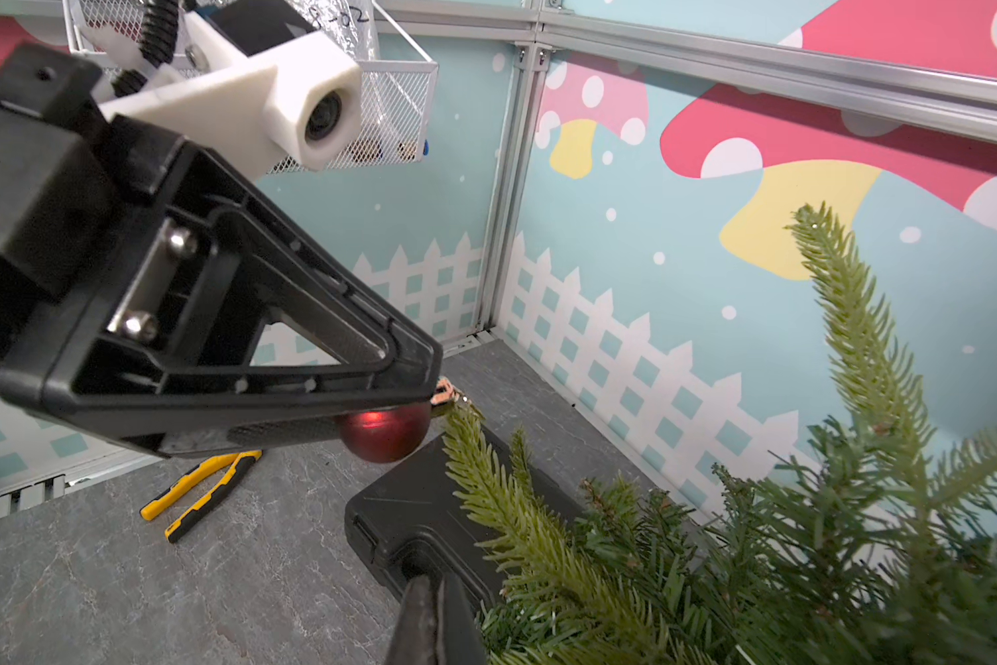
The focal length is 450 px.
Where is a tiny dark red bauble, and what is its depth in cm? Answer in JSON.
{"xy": [380, 436], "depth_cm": 12.3}
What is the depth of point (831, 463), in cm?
13.7
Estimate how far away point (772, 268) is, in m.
0.437
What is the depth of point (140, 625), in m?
0.396
